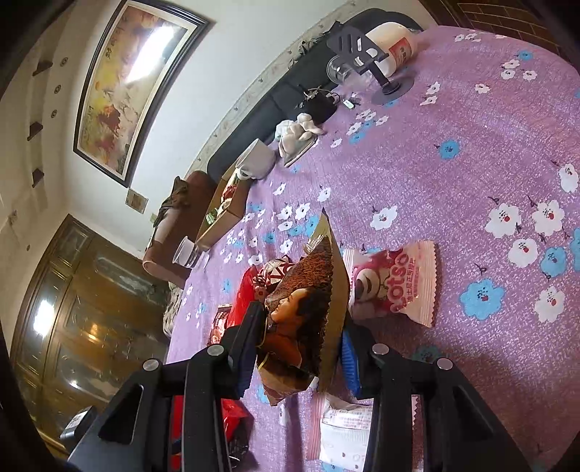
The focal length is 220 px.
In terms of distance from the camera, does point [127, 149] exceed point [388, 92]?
Yes
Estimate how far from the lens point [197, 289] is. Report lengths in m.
0.46 m
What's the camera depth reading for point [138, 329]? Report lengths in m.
2.41 m
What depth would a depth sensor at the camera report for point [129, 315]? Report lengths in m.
2.39 m
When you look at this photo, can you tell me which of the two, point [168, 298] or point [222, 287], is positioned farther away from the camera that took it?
Point [168, 298]
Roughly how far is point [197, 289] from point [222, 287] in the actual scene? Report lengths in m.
0.14 m
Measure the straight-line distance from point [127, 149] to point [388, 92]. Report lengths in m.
2.33 m
